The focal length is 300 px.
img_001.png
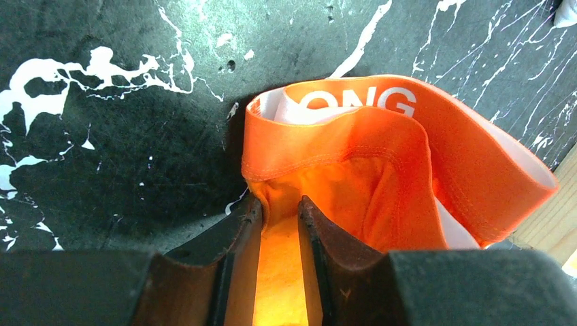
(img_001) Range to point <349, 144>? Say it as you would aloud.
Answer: fourteen centimetres
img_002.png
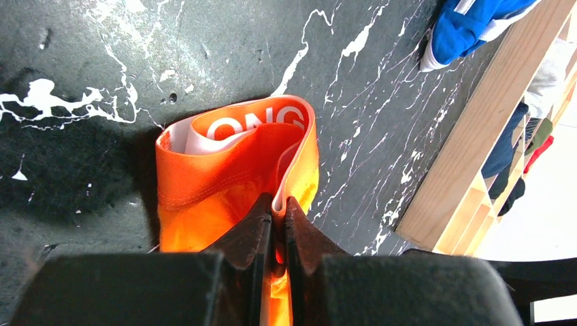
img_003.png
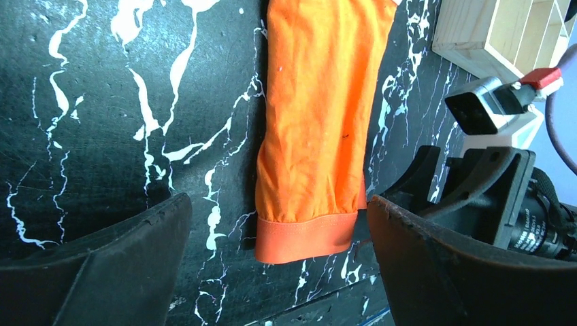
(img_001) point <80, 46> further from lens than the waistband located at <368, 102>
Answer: no
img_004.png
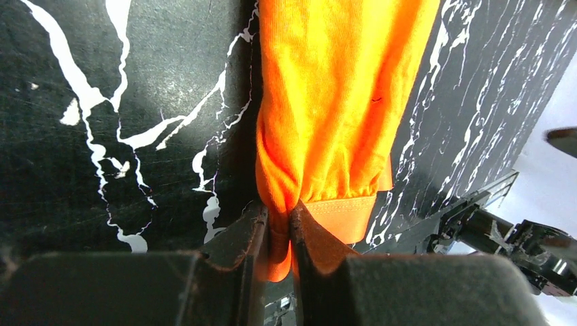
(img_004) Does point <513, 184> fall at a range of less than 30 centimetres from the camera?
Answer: no
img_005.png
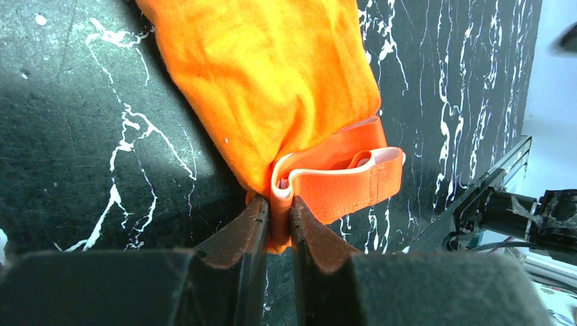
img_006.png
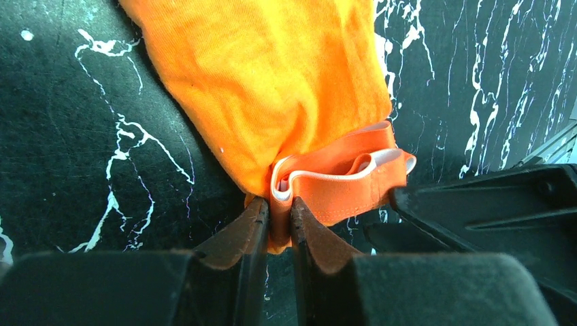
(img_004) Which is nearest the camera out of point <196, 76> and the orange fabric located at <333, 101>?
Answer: point <196, 76>
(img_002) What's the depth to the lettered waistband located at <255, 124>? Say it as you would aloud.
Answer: fifteen centimetres
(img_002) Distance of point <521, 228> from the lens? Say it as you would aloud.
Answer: seventy-one centimetres
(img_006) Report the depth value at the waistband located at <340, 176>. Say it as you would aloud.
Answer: fourteen centimetres
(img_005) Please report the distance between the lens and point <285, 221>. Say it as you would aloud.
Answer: fourteen centimetres
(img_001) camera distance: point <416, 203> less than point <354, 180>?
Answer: yes
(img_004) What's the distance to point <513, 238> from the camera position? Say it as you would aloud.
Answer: forty-two centimetres
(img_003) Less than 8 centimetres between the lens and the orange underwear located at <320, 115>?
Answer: no
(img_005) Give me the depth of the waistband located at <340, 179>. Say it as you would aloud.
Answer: fourteen centimetres
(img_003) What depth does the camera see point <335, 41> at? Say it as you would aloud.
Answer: eighteen centimetres
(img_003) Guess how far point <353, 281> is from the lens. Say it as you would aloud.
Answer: thirty-two centimetres
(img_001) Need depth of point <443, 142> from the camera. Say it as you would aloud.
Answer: thirteen centimetres
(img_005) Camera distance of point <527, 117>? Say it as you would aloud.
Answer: sixty-one centimetres
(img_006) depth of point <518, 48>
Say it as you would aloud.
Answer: thirty centimetres
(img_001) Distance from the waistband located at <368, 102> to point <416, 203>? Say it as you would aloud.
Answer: five centimetres
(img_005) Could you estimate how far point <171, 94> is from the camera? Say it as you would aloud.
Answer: twelve centimetres
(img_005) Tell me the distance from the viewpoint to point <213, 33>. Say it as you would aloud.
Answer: ten centimetres
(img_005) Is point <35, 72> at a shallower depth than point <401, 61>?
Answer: yes
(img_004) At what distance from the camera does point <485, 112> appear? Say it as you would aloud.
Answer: thirty-three centimetres
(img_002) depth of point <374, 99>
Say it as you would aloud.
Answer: twenty-three centimetres
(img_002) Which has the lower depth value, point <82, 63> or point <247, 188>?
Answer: point <82, 63>
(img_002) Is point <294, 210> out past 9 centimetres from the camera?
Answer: yes
